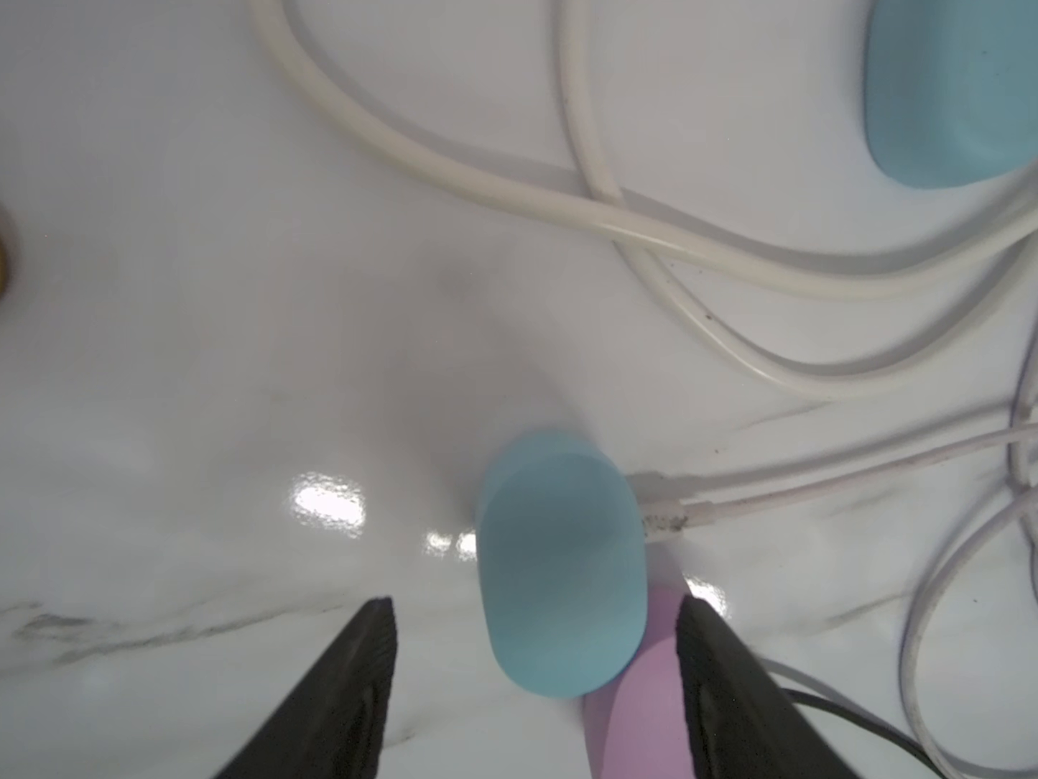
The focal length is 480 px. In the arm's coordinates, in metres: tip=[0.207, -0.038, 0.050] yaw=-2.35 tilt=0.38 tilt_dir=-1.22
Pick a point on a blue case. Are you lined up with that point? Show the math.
Blue case: pixel (978, 44)
Where the gripper would land: (527, 583)
Error right in the picture ≈ 0.101 m
Error up in the picture ≈ 0.113 m
Picture right, in the arm's axes = (cos(yaw), sin(yaw)) = (cos(-2.35), sin(-2.35)) = (-0.703, -0.711)
Picture up, in the arm's axes = (-sin(yaw), cos(yaw)) = (0.711, -0.703)
Move = error right × picture right + error up × picture up = 0.101 × (-0.703, -0.711) + 0.113 × (0.711, -0.703) = (0.009, -0.151) m
Goal = tip + move = (0.207, -0.038) + (0.009, -0.151) = (0.216, -0.189) m
Length of the move = √(0.009² + (-0.151)²) = 0.151 m
Lined up (within 0.02 m)? 0.151 ≥ 0.02, so no
